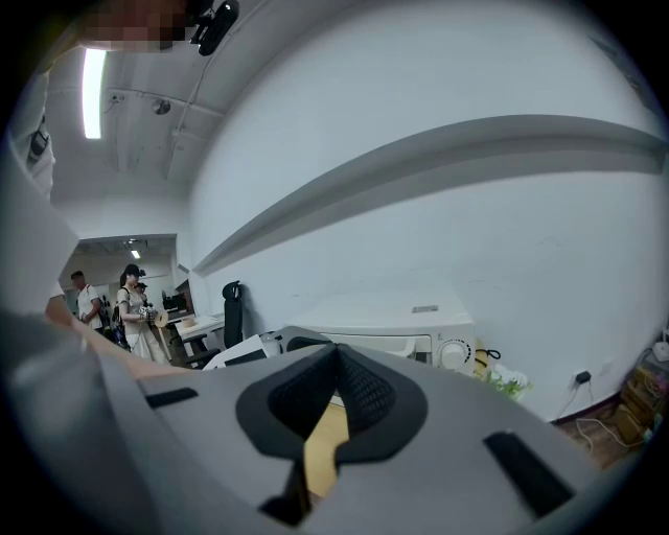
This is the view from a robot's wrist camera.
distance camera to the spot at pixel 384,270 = 651 millimetres
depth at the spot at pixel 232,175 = 1024 millimetres
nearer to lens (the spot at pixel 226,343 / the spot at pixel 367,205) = The spot at pixel 367,205
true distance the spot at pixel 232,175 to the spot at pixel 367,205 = 1128 millimetres
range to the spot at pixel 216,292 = 1747 millimetres
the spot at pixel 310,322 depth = 370 millimetres
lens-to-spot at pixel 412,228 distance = 575 millimetres
